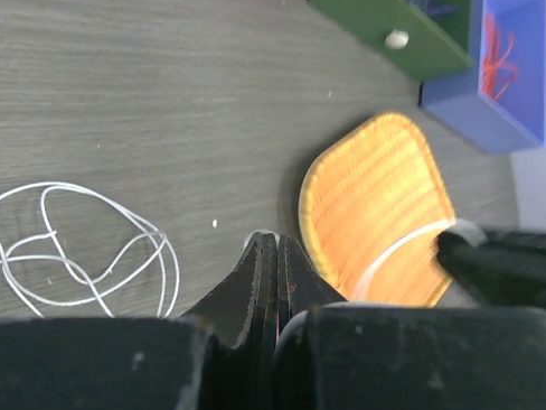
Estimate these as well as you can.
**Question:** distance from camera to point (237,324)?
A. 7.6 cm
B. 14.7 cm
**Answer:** A.

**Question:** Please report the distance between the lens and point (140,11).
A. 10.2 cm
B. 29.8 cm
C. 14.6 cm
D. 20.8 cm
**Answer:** B.

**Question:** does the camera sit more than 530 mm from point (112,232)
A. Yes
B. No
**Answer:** B.

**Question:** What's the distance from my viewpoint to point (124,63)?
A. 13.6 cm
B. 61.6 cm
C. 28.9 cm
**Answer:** C.

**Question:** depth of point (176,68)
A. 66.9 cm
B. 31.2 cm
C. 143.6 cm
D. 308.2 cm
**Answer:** B.

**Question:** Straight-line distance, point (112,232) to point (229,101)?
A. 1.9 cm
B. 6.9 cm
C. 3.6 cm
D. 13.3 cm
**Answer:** D.

